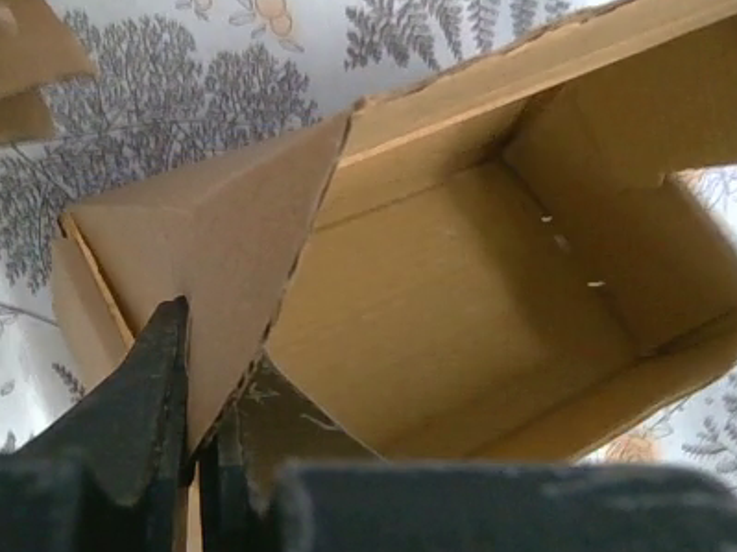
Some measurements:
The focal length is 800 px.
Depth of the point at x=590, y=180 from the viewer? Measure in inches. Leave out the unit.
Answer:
11.8
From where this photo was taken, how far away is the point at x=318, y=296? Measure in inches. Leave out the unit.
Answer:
11.2
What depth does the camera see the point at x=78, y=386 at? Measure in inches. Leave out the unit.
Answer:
9.0
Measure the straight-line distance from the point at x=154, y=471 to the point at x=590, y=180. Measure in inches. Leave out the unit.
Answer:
10.0
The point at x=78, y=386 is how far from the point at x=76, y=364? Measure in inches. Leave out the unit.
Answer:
0.4
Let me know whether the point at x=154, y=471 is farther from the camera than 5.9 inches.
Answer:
no
